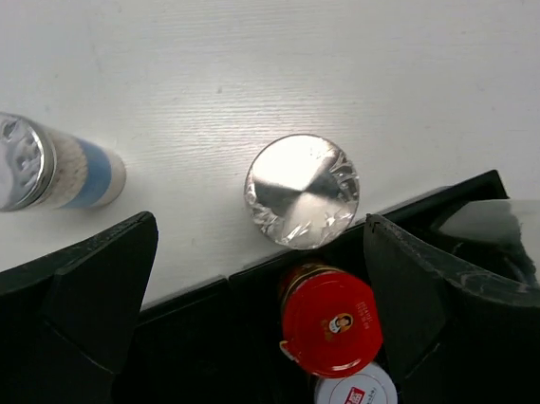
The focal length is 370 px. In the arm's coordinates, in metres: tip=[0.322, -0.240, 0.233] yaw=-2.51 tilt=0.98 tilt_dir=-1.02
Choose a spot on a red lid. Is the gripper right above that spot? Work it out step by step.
Red lid: pixel (332, 337)
Going straight down, the gripper lands at: (248, 219)
Gap right in the picture ≈ 0.053 m
Gap up in the picture ≈ -0.073 m
Picture right, in the arm's axes = (cos(yaw), sin(yaw)) = (cos(-2.51), sin(-2.51)) = (-0.807, -0.590)
Picture up, in the arm's axes = (-sin(yaw), cos(yaw)) = (0.590, -0.807)
Move = gap right × picture right + gap up × picture up = 0.053 × (-0.807, -0.590) + (-0.073) × (0.590, -0.807) = (-0.086, 0.028) m
New position = tip + move = (0.322, -0.240) + (-0.086, 0.028) = (0.236, -0.212) m
Length of the move = √((-0.086)² + 0.028²) = 0.090 m
Lined up (within 0.02 m)? 0.090 ≥ 0.02, so no
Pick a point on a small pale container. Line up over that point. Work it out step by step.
Small pale container: pixel (30, 166)
Going straight down, the gripper lands at: (248, 219)
Gap right in the picture ≈ -0.125 m
Gap up in the picture ≈ 0.029 m
Picture right, in the arm's axes = (cos(yaw), sin(yaw)) = (cos(-2.51), sin(-2.51)) = (-0.807, -0.590)
Picture up, in the arm's axes = (-sin(yaw), cos(yaw)) = (0.590, -0.807)
Move = gap right × picture right + gap up × picture up = -0.125 × (-0.807, -0.590) + 0.029 × (0.590, -0.807) = (0.118, 0.050) m
New position = tip + move = (0.322, -0.240) + (0.118, 0.050) = (0.440, -0.190) m
Length of the move = √(0.118² + 0.050²) = 0.128 m
Already lined up (within 0.02 m)? 0.128 ≥ 0.02, so no
